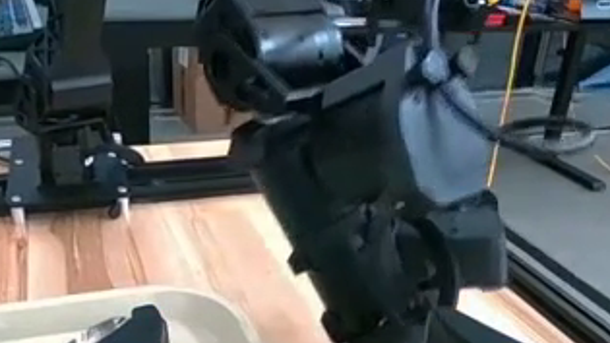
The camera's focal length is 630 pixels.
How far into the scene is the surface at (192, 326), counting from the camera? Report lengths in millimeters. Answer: Depth: 471 millimeters.
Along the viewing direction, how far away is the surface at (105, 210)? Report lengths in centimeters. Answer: The depth is 65.3 centimeters.
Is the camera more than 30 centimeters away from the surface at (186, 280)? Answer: Yes.
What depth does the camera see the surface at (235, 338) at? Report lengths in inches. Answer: Around 17.5 inches.
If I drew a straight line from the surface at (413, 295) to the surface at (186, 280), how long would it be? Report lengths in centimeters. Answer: My estimate is 25.9 centimeters.
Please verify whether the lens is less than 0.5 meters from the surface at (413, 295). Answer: Yes.
